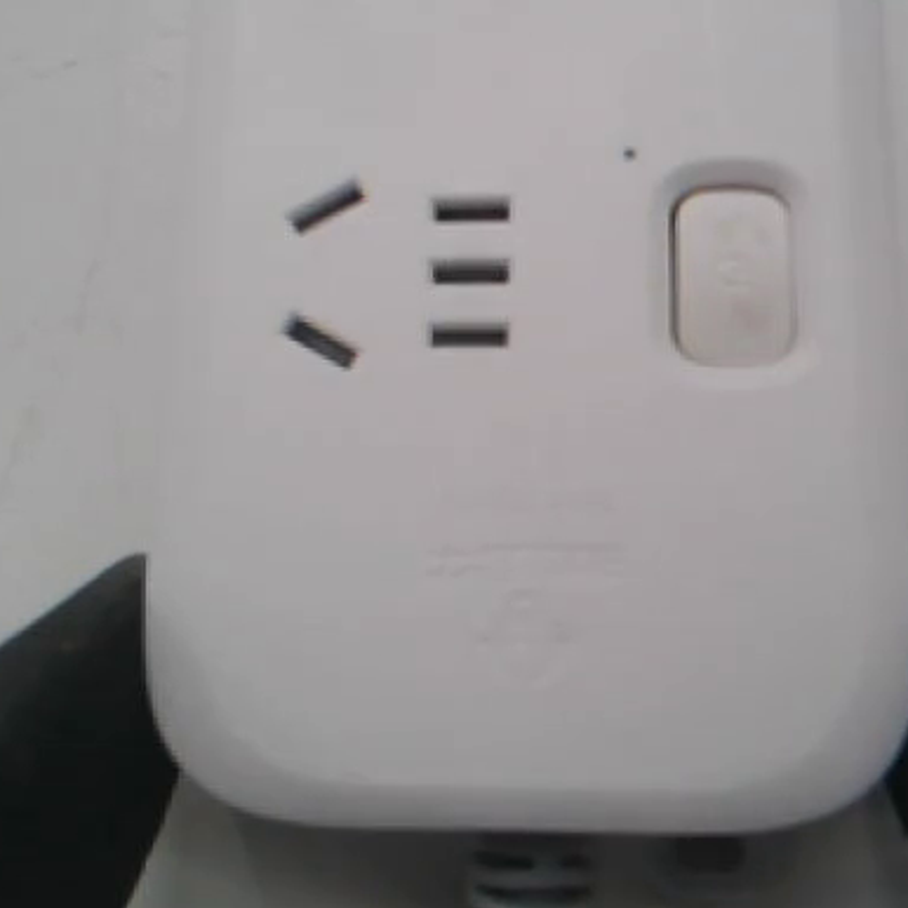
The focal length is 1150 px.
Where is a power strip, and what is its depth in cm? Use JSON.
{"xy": [537, 544], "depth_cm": 10.5}
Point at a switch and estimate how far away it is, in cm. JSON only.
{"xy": [730, 234], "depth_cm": 11.1}
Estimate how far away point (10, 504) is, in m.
0.139
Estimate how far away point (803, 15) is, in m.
0.116
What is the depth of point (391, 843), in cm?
12.8
